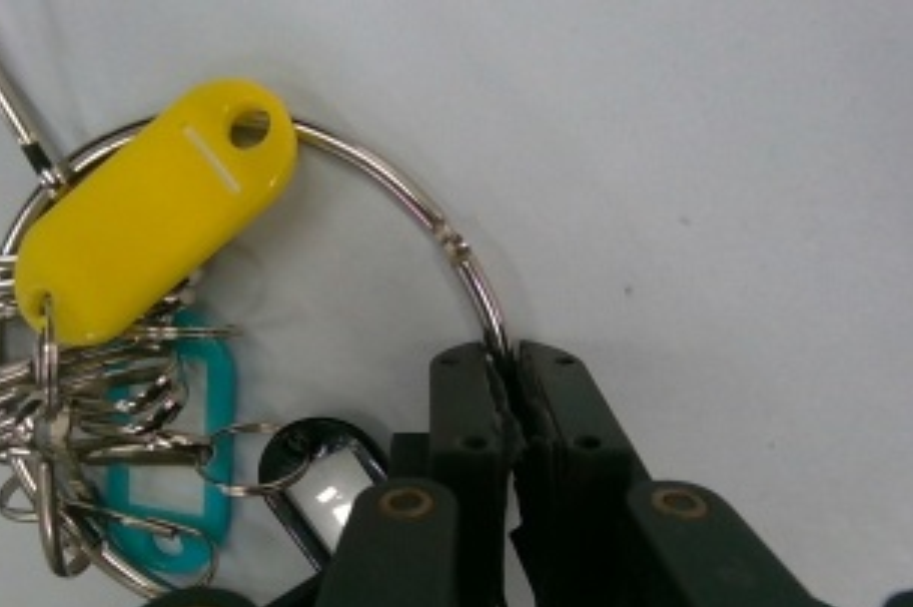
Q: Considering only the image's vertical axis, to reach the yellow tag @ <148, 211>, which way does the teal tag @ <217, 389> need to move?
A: up
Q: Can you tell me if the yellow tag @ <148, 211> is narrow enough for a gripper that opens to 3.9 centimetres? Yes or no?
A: yes
